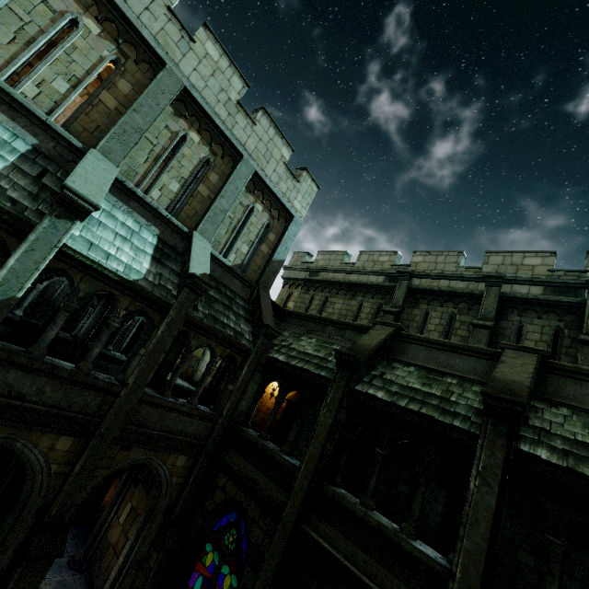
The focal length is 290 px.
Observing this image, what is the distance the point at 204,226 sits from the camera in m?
9.62

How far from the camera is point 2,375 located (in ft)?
18.8

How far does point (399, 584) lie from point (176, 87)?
42.8ft

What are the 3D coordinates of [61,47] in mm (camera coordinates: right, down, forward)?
(-5409, -5729, 6828)

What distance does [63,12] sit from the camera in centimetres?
683

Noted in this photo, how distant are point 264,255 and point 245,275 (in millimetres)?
1344

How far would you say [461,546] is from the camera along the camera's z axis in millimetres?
5020

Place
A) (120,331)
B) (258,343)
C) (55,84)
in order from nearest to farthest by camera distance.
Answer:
(55,84) → (258,343) → (120,331)

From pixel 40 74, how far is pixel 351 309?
13.3m

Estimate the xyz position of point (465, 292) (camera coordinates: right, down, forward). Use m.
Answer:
(6.87, -0.09, 11.84)

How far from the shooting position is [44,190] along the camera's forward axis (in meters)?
6.24

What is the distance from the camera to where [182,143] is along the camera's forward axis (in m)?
9.10

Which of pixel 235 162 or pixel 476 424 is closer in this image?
pixel 476 424

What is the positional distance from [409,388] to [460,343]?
6.55 ft

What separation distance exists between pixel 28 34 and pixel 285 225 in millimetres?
8603

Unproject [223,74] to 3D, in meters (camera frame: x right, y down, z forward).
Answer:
(-2.32, -7.17, 9.59)

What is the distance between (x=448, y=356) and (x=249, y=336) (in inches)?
243

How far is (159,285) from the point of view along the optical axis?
775 centimetres

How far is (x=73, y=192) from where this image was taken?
5785 millimetres

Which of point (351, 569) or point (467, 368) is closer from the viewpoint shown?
point (351, 569)

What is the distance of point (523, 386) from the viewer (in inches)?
235

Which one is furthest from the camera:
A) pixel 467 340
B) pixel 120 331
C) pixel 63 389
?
pixel 120 331

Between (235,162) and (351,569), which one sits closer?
(351,569)
